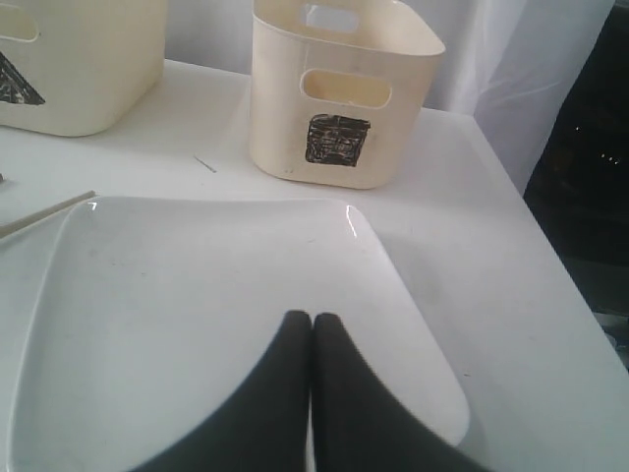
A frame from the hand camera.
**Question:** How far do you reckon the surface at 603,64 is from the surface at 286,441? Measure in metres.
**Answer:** Roughly 0.969 m in a straight line.

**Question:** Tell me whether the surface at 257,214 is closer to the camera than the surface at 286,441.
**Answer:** nope

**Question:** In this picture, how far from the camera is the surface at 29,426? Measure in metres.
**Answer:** Its depth is about 0.255 m.

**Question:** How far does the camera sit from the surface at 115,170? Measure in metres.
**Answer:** 0.461 m or so.

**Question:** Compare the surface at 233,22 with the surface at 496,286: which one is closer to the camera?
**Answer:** Going with the surface at 496,286.

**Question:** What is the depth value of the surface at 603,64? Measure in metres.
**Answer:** Somewhere near 0.841 m.

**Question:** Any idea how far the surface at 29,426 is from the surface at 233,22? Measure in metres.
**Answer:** Straight line: 0.616 m.

